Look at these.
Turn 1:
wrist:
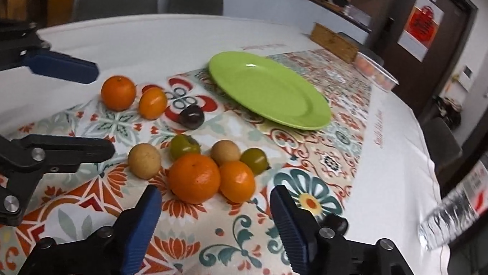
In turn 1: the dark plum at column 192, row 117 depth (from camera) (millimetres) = 227
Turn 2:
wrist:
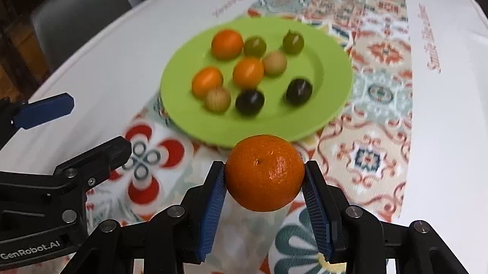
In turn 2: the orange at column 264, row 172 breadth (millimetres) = 38
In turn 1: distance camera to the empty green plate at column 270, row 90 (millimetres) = 362
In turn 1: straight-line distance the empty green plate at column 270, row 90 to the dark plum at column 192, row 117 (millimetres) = 186
